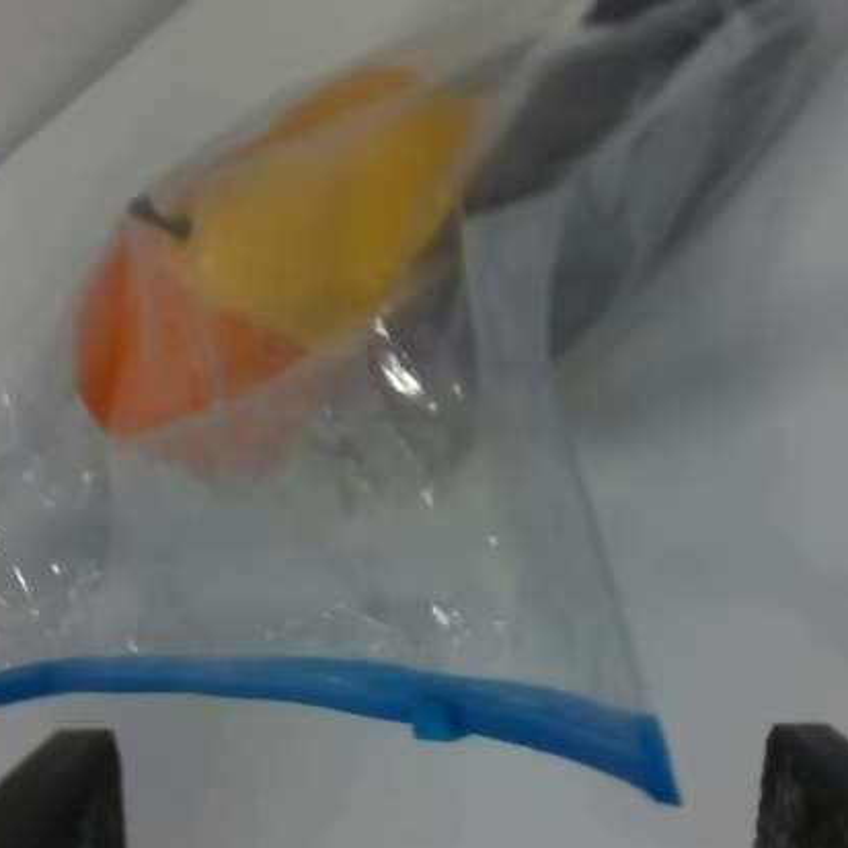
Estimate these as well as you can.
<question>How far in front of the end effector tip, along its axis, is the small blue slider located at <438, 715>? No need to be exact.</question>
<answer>7 cm</answer>
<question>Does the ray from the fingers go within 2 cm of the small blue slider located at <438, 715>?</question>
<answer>no</answer>
